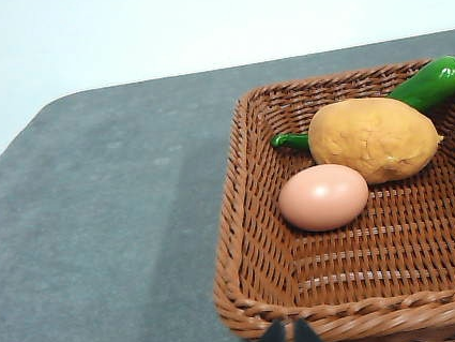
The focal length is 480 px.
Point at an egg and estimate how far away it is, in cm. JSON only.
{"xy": [323, 196], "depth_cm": 31.0}
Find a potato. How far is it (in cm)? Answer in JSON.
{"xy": [375, 137], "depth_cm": 33.3}
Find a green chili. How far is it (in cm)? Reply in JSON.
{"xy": [426, 82], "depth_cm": 38.2}
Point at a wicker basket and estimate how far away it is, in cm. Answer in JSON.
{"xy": [261, 282], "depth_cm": 25.6}
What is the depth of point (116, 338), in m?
0.291
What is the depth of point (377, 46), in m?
0.699
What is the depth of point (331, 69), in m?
0.645
